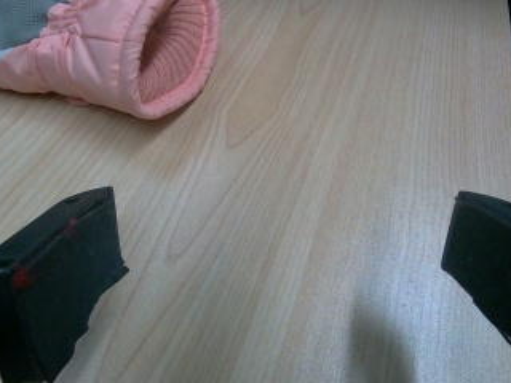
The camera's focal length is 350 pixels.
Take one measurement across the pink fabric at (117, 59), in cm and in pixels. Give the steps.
Physical size ≈ 10.1 cm
Edges: (3, 59), (214, 59)
Size in the image = 214 - 3 = 211 px
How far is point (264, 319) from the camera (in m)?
0.11
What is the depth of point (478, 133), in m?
0.16
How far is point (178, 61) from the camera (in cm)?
17.5
